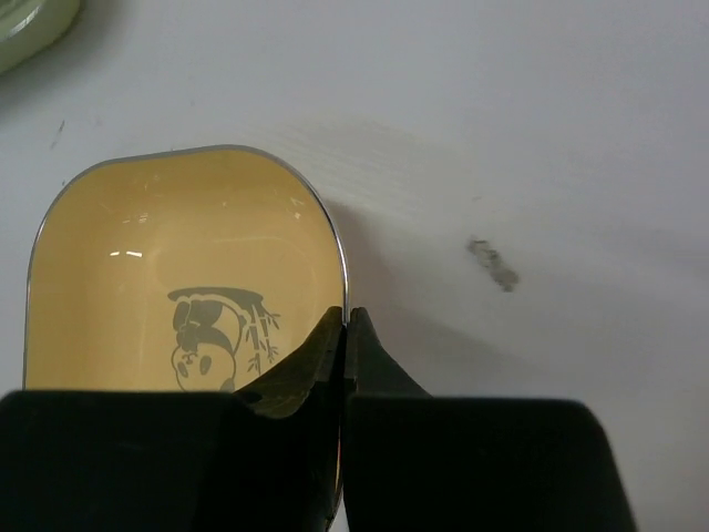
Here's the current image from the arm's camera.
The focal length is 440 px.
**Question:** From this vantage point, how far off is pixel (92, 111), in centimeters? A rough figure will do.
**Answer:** Approx. 23 centimeters

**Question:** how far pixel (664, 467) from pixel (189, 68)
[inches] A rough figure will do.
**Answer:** Approx. 12 inches

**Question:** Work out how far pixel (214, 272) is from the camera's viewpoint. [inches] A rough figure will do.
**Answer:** Approx. 7 inches

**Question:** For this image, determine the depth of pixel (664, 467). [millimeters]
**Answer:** Approx. 195 millimeters

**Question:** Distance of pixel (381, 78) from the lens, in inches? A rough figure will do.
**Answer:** Approx. 8 inches

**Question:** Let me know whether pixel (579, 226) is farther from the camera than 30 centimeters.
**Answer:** No

